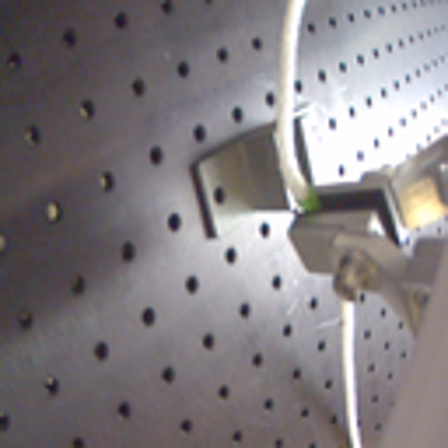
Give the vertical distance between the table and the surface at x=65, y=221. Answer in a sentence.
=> Its height is 0.0cm.
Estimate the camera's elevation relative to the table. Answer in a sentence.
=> The camera is at 15.2cm.
